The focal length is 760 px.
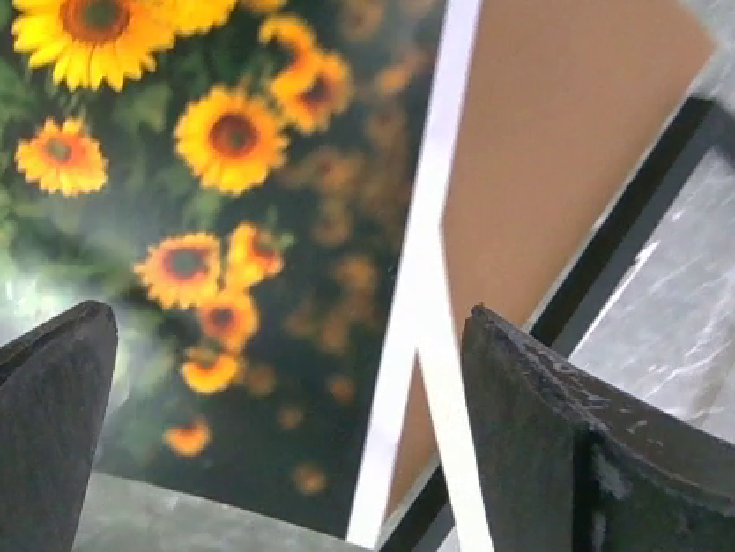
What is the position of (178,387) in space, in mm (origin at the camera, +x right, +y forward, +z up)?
(-111, 443, -64)

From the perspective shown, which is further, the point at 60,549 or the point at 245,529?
the point at 245,529

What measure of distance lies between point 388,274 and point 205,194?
0.122 meters

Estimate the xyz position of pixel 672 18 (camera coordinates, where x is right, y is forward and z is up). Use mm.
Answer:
(198, 498, 168)

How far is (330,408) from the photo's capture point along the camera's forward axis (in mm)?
479

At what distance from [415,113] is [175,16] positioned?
0.478 feet

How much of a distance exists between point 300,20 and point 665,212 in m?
0.300

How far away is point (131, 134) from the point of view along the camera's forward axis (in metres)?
0.390

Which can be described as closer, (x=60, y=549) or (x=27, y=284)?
(x=60, y=549)

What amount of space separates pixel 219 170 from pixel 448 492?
263mm

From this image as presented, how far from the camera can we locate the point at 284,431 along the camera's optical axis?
474mm

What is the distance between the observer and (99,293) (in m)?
0.411

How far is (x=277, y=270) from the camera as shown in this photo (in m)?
0.441

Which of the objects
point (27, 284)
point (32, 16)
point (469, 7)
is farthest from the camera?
point (469, 7)

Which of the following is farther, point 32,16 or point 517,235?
point 517,235

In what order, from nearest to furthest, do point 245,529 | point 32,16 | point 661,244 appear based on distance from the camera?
point 32,16
point 245,529
point 661,244

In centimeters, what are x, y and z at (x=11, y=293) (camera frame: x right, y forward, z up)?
(-19.1, 39.6, -1.0)

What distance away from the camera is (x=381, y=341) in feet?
1.561

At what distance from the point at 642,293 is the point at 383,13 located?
28.6 centimetres

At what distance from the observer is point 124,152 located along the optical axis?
1.286ft

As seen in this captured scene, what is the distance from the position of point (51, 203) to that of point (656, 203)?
37.6 centimetres

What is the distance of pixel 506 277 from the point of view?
20.12 inches

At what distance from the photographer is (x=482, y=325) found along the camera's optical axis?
0.451 feet
